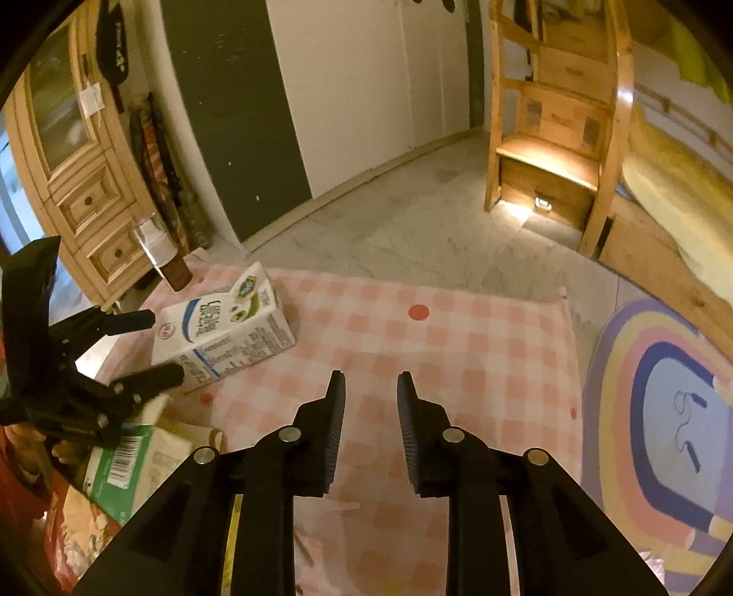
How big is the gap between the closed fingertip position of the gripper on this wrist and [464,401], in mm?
67

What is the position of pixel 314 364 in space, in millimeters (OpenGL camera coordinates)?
(-39, -36, -191)

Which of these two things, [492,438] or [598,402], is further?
[598,402]

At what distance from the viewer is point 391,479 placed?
135 mm

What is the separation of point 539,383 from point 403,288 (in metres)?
0.127

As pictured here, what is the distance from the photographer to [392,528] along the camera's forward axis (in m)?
0.116

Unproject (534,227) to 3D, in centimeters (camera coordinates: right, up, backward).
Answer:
(66.4, 34.4, -96.8)

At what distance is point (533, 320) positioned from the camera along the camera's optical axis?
0.632 feet

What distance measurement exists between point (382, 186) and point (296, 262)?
2.079 ft

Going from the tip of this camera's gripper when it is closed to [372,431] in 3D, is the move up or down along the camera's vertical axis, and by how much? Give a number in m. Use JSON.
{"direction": "down", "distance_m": 0.033}

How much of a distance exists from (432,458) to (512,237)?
105.4cm

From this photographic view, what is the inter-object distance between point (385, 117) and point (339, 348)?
141.7 cm

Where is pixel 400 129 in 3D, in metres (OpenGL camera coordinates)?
(0.165, 0.995, -1.303)

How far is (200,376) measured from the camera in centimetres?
17.8

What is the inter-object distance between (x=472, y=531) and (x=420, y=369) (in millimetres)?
136

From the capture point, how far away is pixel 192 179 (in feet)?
2.960

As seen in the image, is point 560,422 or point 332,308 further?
point 332,308

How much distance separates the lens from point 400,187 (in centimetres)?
127.6

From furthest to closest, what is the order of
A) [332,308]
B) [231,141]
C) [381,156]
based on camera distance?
1. [381,156]
2. [231,141]
3. [332,308]

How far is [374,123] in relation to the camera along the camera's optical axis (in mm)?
1158

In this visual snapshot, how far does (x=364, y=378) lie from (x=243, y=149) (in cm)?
97.8

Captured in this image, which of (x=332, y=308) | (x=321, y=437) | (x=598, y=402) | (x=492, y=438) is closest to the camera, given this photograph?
(x=321, y=437)

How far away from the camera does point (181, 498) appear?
0.047 m

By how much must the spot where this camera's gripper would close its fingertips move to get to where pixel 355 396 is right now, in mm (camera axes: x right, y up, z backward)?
(-11, -16, -42)

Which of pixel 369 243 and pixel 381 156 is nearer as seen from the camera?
pixel 369 243

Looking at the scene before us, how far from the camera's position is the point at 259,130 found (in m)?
0.802

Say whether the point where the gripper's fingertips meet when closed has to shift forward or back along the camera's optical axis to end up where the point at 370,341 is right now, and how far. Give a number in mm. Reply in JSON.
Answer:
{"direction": "forward", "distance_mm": 69}
